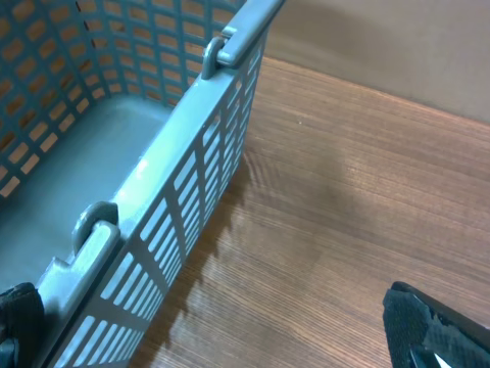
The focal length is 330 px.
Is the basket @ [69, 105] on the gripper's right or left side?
left
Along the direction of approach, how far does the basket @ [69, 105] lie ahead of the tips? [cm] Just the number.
37.2
